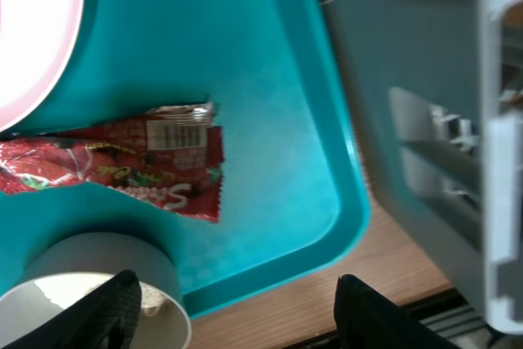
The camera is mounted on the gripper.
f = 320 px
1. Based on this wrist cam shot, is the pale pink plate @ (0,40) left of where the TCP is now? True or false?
True
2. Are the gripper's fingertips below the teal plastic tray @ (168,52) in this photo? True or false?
True.
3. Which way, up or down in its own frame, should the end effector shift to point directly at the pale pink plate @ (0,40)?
Move up.
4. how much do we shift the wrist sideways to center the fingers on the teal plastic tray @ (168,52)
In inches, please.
Approximately 1.4in to the left.
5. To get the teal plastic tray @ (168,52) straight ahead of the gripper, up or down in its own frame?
It's up.
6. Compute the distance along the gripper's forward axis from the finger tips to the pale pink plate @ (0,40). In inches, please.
Close to 3.1in.
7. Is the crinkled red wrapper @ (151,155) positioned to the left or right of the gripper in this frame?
Left.
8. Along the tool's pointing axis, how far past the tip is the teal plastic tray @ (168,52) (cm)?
Close to 9.7cm.
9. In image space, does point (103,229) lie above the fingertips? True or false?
True.
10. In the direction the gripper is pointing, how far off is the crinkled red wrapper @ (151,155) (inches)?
Roughly 3.0in ahead of the tips.
